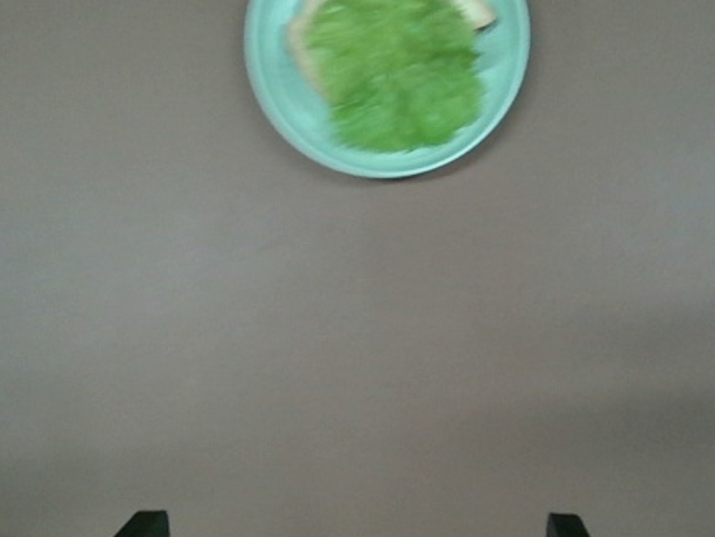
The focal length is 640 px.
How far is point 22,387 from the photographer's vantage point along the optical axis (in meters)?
0.507

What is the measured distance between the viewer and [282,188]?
490mm

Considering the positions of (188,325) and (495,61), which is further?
(188,325)

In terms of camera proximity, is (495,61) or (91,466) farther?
(91,466)

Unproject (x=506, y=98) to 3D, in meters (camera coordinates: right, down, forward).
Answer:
(0.106, -0.120, 0.454)

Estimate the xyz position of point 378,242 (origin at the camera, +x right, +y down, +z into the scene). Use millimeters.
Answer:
(16, -19, 482)

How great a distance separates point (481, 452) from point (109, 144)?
367 millimetres

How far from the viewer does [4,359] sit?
0.509m

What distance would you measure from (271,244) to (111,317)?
5.37 inches

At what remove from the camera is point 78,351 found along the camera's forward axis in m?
0.503

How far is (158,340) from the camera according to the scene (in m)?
0.497

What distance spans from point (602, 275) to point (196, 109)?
0.329m

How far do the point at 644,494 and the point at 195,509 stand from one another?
34.5 cm

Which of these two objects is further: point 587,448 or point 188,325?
point 188,325

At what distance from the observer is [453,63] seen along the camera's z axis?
45.3 cm

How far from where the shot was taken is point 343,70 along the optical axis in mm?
454

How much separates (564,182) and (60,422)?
0.429 m

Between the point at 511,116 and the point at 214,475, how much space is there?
35.3 centimetres

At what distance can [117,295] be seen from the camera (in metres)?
0.501

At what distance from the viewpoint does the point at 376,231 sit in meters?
0.483

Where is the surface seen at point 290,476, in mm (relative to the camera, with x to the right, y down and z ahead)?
(-51, 160, 484)
